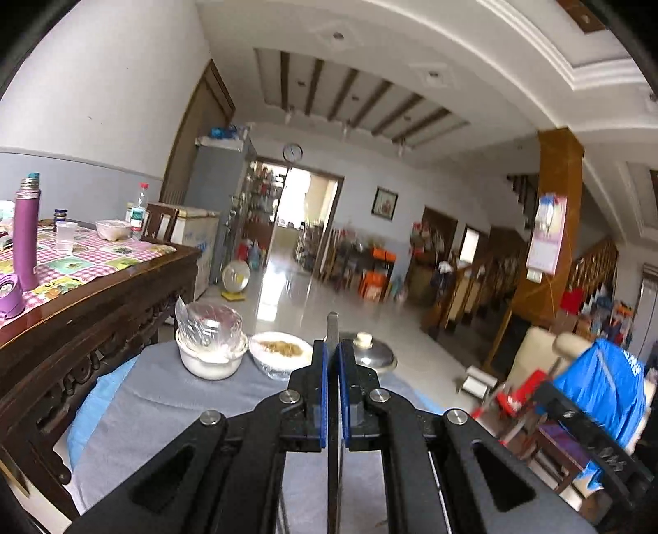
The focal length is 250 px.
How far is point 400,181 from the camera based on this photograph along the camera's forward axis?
4.804m

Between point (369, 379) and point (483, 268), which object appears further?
point (483, 268)

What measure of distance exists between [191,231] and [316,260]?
3.478 m

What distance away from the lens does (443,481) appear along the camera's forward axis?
0.159 feet

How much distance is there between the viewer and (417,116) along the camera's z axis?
107.52 inches

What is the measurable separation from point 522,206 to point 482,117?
329.5 cm

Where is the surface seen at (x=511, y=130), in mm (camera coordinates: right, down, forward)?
(2111, -1746, 1927)

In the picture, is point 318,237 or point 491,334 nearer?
point 491,334

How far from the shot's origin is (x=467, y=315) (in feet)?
10.637

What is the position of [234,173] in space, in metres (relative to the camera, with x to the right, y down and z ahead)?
(-1.105, -1.272, 2.639)

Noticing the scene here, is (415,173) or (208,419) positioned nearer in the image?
(208,419)

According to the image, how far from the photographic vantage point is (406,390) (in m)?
0.701

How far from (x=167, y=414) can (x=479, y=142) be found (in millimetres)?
3911

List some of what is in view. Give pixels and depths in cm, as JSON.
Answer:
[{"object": "bowls", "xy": [214, 357], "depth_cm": 48.8}, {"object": "doorway", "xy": [306, 206], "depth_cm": 497.2}, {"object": "grey-clothed counter", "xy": [165, 411], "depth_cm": 36.9}, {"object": "tiled floor", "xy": [288, 296], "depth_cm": 337.1}]

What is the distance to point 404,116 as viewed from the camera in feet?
9.389

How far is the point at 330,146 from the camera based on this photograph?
14.519 feet

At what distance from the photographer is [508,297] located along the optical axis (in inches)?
122.78

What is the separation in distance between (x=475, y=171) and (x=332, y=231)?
3.228 m
